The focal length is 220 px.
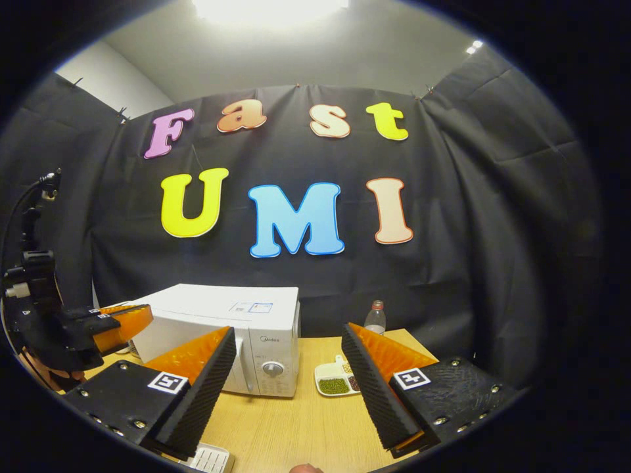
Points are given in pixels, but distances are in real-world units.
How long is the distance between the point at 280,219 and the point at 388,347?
676 millimetres

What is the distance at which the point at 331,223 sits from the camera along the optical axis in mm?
763

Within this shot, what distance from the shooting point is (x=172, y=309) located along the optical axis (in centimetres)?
35.3

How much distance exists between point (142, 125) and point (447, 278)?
1730 mm

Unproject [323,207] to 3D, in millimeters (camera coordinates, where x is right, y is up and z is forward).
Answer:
(32, 119, 766)

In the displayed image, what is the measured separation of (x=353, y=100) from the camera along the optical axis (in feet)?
2.75

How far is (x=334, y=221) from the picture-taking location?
76.4 cm

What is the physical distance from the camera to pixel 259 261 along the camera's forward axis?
0.72 meters

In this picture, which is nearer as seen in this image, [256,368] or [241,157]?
[256,368]

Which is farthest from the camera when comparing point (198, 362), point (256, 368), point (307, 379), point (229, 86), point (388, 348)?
point (229, 86)

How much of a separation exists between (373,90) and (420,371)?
1285 millimetres

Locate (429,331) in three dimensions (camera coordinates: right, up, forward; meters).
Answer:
(0.497, -0.439, 0.708)

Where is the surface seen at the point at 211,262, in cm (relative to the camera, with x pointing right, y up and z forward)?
(-38.1, -11.0, 70.5)

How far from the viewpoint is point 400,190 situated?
31.48 inches

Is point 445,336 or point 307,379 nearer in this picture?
point 307,379

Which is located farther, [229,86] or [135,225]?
[229,86]

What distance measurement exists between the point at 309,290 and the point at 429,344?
0.60m

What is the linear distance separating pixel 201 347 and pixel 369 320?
516 mm

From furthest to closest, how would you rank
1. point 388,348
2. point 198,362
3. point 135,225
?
point 135,225 > point 388,348 > point 198,362

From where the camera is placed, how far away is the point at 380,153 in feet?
2.66

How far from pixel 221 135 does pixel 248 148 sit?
164 millimetres

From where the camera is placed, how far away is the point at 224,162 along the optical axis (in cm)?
74.5

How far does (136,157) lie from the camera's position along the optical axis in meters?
0.70
